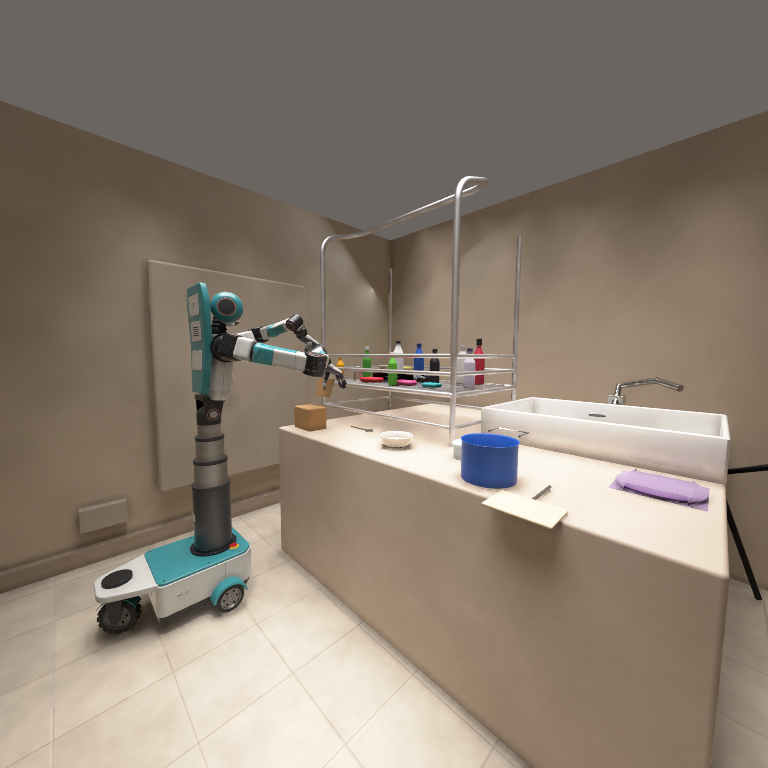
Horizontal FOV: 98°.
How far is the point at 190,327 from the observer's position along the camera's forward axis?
4.979ft

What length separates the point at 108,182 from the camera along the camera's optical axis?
175.0 centimetres

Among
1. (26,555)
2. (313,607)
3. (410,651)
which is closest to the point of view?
(410,651)

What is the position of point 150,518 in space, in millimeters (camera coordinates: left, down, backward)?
(1402, 807, -1978)

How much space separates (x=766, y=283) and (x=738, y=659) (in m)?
1.599

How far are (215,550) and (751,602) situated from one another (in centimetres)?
246.8

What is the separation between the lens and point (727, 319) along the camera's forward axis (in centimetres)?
163.7

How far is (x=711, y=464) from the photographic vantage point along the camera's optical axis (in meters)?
1.053

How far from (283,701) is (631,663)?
3.358 ft

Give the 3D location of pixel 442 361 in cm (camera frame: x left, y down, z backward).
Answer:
(-50.9, -19.6, -286.8)

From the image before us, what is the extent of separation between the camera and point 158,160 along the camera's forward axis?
1895 mm

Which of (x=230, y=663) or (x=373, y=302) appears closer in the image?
(x=230, y=663)

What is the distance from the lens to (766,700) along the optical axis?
1.080 metres

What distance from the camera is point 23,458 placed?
159.7 centimetres

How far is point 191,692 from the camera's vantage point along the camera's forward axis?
109.5 centimetres

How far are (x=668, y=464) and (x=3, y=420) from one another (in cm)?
279.1

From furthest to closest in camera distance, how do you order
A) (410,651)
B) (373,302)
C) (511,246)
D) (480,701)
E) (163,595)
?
1. (373,302)
2. (511,246)
3. (163,595)
4. (410,651)
5. (480,701)

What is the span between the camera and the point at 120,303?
1.816 metres

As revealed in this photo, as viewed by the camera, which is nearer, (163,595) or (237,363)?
(163,595)

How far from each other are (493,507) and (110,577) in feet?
4.978

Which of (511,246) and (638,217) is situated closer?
(638,217)

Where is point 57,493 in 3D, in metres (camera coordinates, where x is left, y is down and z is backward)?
(1.673, 0.561, -1.689)

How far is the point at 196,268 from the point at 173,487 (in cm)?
132.9
